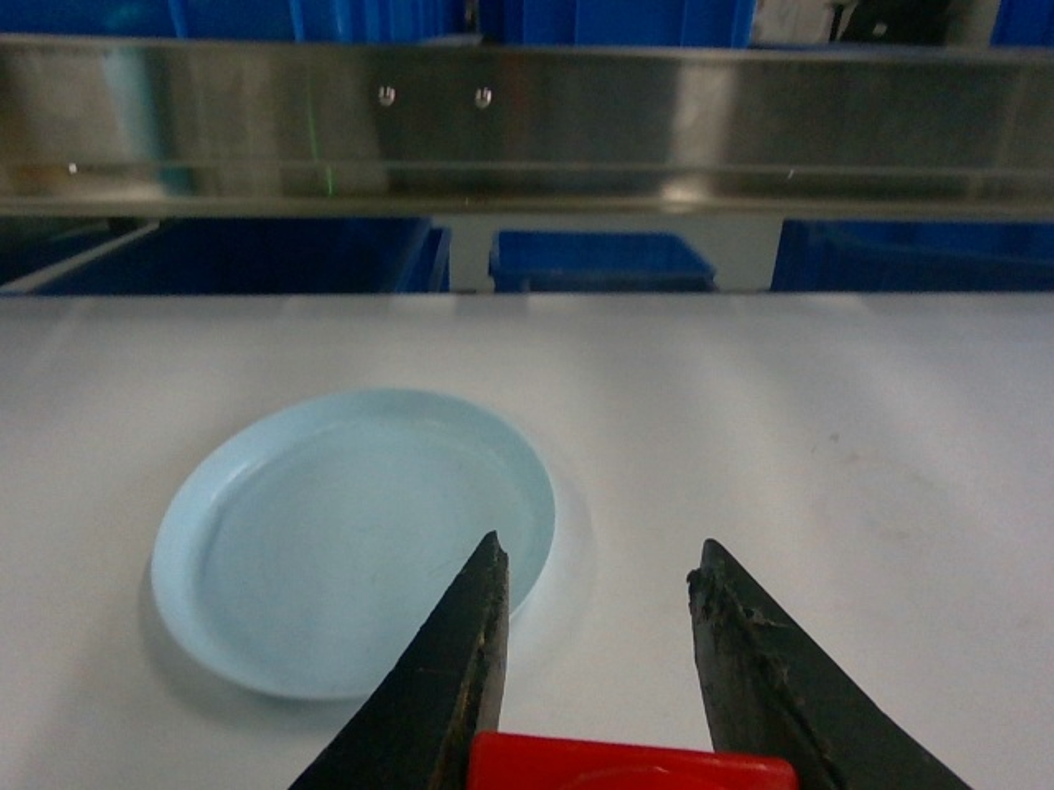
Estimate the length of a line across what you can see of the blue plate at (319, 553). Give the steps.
True size ≈ 18.5 cm
Endpoints: (171, 637), (525, 439)
Apparent size = √((525 − 171)² + (637 − 439)²) = 406 px
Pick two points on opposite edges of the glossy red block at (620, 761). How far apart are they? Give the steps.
True size ≈ 3.2 cm
Endpoints: (471, 761), (784, 761)
Apparent size = 784 − 471 = 313 px
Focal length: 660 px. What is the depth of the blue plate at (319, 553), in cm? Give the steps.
Depth = focal length × true size ÷ apparent size = 660 × 18.5 ÷ 406 = 30.1 cm
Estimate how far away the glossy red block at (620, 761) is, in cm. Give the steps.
Depth = focal length × true size ÷ apparent size = 660 × 3.2 ÷ 313 = 6.7 cm
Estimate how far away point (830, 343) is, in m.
0.498
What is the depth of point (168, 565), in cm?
28.8
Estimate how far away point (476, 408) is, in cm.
37.7
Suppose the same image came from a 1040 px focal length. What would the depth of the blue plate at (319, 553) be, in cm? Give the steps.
Depth = focal length × true size ÷ apparent size = 1040 × 18.5 ÷ 406 = 47.4 cm
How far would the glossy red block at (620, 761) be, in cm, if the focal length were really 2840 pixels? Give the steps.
Depth = focal length × true size ÷ apparent size = 2840 × 3.2 ÷ 313 = 29.0 cm
